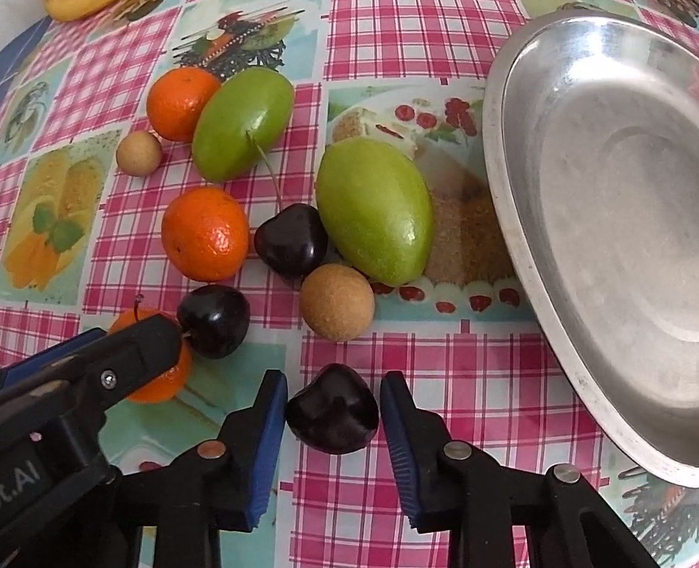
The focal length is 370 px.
- What distance is the round steel plate located at 641,245 from the camera at? Round it.
- around 5 in
- how far the dark glossy cherry located at 333,415 from the round steel plate located at 641,245
Round it.
- around 6 in
- Give the depth of the dark glossy cherry located at 333,415 relative to the camera. Round it.
- around 4 in
- At what distance from the camera does pixel 261,304 appear? Round it.
- around 6 in
- Estimate the distance from the camera to pixel 381,307. Round it.
- around 5 in
- Pixel 150,558 or pixel 531,4: which one is nearer the camera?
- pixel 150,558
